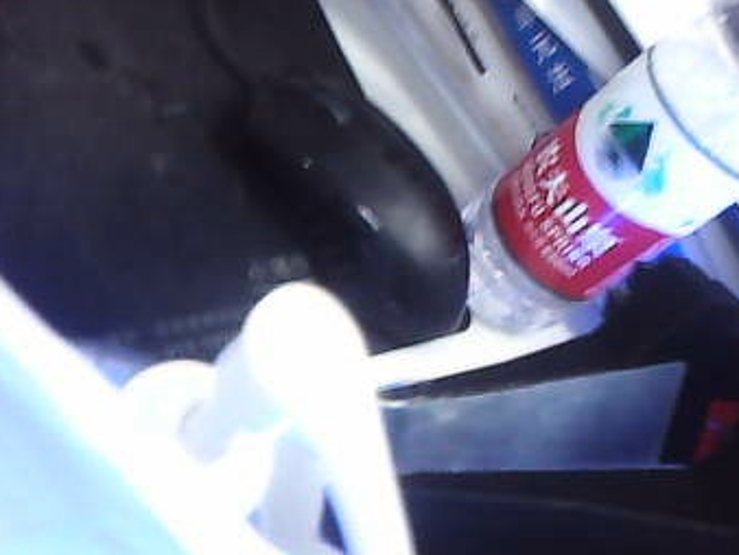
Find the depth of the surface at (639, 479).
15.2 cm

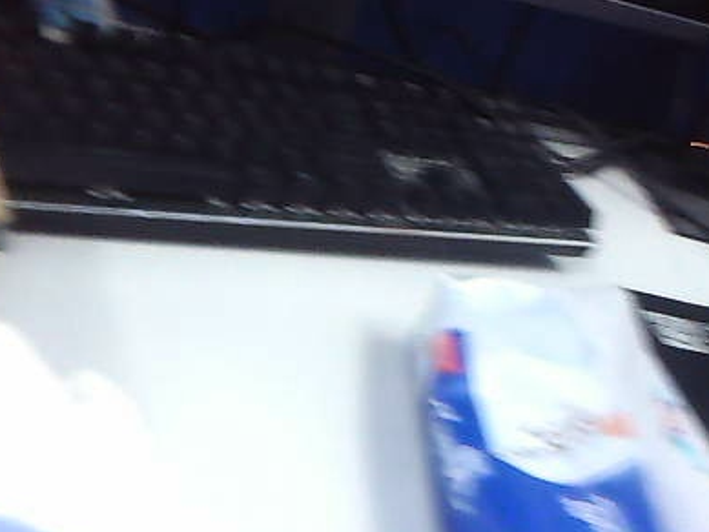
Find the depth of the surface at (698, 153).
69.0 cm

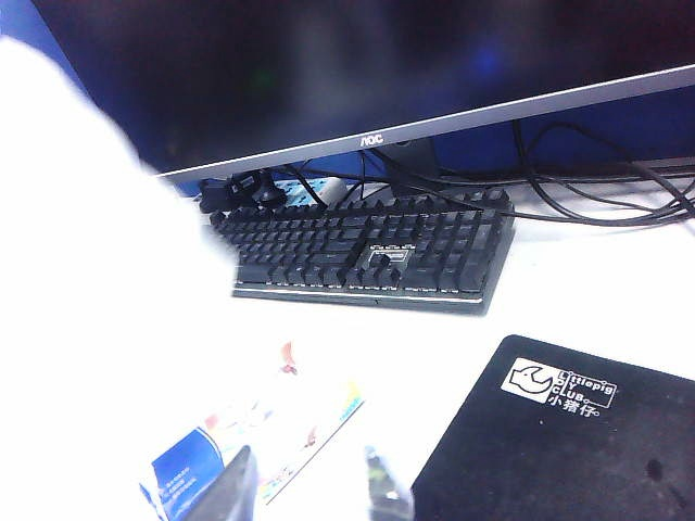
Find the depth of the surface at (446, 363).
41.5 cm

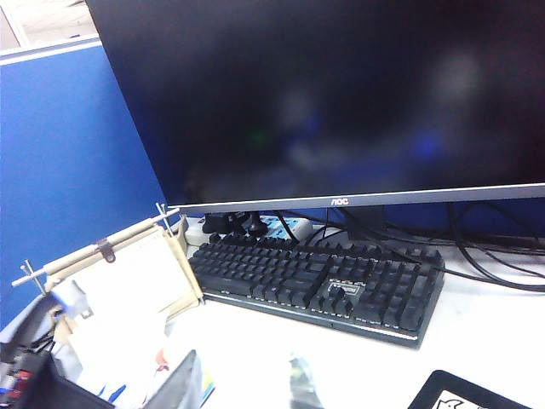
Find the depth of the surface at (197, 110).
53.8 cm

